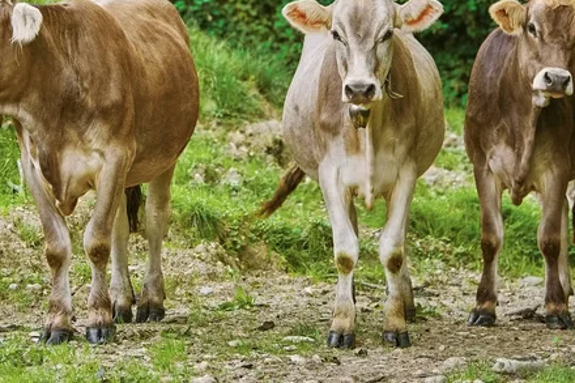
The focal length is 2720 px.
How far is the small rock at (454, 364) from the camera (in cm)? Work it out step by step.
Edges: (439, 367), (466, 359)
Physical span ≈ 15.3 cm
Apparent span = √((466 − 439)² + (367 − 359)²) = 28 px
Distance = focal length × physical span / apparent span = 2720 × 15.3 / 28 = 1486.3 cm
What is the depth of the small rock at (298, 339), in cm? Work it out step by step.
Edges: (282, 339), (314, 339)
Physical span ≈ 19.5 cm
Apparent span = 314 − 282 = 32 px
Distance = focal length × physical span / apparent span = 2720 × 19.5 / 32 = 1657.5 cm
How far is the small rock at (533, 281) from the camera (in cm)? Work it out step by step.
Edges: (520, 281), (544, 281)
Physical span ≈ 20.4 cm
Apparent span = 544 − 520 = 24 px
Distance = focal length × physical span / apparent span = 2720 × 20.4 / 24 = 2312.0 cm
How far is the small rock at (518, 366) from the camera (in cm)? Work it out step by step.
Edges: (492, 365), (544, 368)
Physical span ≈ 27.4 cm
Apparent span = √((544 − 492)² + (368 − 365)²) = 52 px
Distance = focal length × physical span / apparent span = 2720 × 27.4 / 52 = 1433.2 cm
